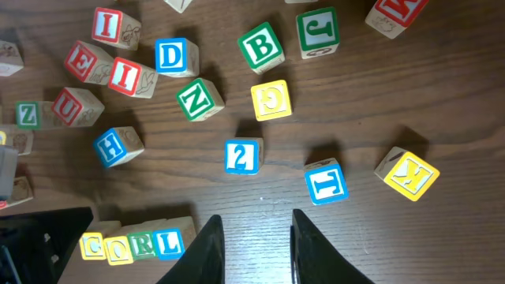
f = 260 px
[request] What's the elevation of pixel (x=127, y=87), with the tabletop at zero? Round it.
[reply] ~3 cm
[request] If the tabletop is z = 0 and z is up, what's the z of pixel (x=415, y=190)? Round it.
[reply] ~3 cm
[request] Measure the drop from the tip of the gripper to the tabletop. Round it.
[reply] ~16 cm
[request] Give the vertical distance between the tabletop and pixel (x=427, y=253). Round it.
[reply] ~0 cm
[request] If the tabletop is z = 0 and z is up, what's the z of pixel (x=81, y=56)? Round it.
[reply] ~3 cm
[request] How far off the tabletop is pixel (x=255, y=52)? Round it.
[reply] ~3 cm
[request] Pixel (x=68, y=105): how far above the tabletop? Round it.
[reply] ~3 cm
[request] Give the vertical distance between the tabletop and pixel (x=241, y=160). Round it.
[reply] ~3 cm
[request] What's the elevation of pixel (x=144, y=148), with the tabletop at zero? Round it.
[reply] ~0 cm
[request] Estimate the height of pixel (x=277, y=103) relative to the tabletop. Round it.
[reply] ~3 cm
